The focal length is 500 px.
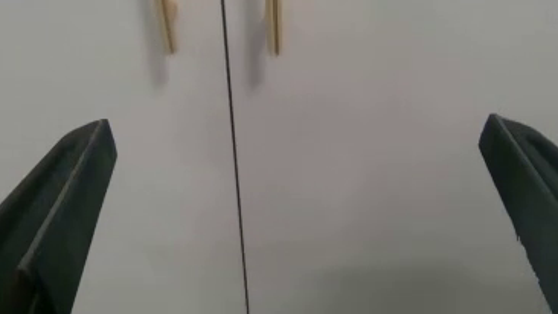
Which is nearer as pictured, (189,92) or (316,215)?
(189,92)

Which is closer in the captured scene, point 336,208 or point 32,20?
point 32,20

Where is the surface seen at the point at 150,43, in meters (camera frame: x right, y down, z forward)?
(-0.106, -0.093, 0.400)

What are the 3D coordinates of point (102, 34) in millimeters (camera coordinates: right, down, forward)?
(-143, -99, 394)

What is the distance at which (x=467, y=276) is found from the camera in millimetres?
605

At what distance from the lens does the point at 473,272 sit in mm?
598

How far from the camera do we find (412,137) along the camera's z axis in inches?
18.32

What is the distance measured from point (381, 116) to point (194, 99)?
0.169 m

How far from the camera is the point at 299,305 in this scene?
64.8 cm

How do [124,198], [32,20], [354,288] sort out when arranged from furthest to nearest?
1. [354,288]
2. [124,198]
3. [32,20]

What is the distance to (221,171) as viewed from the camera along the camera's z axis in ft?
1.615

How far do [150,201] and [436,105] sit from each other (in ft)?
0.990

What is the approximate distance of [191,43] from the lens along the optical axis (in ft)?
1.314

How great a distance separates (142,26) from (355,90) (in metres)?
0.186

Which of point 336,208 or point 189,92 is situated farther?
point 336,208

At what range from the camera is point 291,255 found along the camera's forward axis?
0.579 metres

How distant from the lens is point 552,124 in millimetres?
454

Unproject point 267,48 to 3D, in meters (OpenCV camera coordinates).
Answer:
(-0.010, -0.089, 0.404)

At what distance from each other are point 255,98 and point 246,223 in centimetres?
16.4

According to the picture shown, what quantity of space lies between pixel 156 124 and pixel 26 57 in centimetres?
12.2

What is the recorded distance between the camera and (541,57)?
1.344 ft

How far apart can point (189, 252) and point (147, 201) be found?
0.301 feet

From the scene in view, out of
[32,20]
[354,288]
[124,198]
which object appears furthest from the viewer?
[354,288]
